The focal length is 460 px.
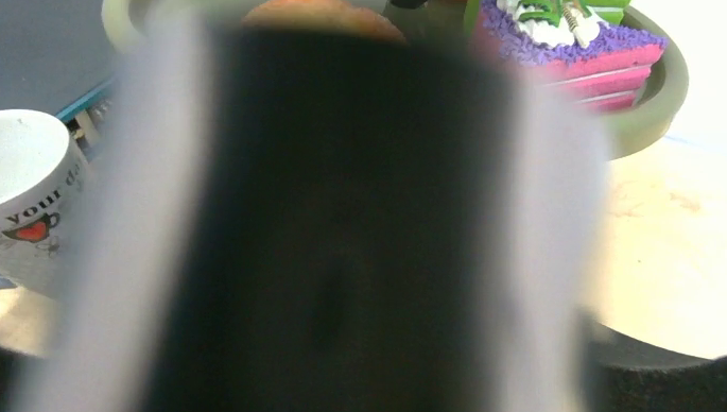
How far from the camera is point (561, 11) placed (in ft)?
0.517

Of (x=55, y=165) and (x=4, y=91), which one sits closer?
(x=55, y=165)

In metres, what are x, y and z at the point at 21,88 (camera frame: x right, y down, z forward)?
(-0.233, -0.080, 0.330)

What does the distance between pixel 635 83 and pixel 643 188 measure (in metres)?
0.201

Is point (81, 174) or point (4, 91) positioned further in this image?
point (4, 91)

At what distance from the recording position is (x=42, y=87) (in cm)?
33.1

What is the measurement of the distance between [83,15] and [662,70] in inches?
16.86

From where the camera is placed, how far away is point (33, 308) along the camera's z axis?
0.865 ft

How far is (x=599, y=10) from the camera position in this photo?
0.612 ft

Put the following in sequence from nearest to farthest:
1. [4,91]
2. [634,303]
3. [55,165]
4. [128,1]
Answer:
[128,1] → [55,165] → [634,303] → [4,91]

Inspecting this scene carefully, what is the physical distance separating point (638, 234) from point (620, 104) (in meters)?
0.171

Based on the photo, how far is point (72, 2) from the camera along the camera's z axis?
41.2 cm

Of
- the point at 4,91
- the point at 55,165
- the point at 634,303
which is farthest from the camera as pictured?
the point at 4,91

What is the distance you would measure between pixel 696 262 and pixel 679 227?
3.1 cm

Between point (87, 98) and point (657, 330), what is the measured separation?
39.2cm

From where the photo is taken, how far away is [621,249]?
294mm

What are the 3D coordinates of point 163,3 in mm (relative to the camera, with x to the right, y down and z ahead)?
(-89, -90, 212)

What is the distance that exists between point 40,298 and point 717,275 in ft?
1.344

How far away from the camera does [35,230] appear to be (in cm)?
21.7

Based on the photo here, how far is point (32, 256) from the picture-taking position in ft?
0.744

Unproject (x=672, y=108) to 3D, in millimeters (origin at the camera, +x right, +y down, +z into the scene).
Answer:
(117, -37, 167)

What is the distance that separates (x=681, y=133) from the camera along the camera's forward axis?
39.0 centimetres

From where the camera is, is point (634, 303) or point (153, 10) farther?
point (634, 303)
